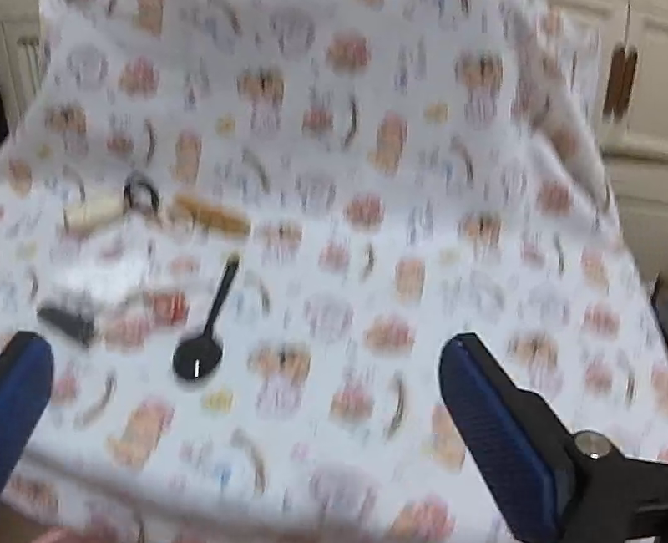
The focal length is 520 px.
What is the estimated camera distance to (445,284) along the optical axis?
1.214 ft

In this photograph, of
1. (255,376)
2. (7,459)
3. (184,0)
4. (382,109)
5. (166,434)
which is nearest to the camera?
(7,459)

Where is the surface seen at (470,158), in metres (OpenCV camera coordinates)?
(0.108, -0.084, 0.382)

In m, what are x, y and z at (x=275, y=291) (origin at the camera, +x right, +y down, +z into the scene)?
(-0.040, 0.014, 0.349)

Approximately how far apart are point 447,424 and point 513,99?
0.241m

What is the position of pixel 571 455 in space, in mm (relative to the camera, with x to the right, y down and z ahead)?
(42, 32, 78)

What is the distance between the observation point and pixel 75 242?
36.8 centimetres

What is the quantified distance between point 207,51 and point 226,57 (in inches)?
0.61

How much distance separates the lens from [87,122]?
368 millimetres

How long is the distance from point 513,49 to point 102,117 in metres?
0.327

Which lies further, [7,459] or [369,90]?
[369,90]

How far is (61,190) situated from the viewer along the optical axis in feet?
1.359

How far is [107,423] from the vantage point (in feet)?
0.828

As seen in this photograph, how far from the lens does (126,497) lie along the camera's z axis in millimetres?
249

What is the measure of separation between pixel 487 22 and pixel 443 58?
4.3 cm

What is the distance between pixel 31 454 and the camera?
241 mm

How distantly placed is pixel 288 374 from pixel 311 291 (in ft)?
0.243

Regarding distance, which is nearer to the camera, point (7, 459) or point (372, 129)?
point (7, 459)

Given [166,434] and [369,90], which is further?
[369,90]

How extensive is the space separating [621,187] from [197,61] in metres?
0.700

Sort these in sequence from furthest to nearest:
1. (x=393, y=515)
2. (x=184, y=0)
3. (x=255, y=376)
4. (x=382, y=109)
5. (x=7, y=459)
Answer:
(x=382, y=109) > (x=184, y=0) > (x=255, y=376) > (x=393, y=515) > (x=7, y=459)

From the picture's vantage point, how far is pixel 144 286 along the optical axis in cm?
32.3

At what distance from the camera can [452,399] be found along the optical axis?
112 millimetres
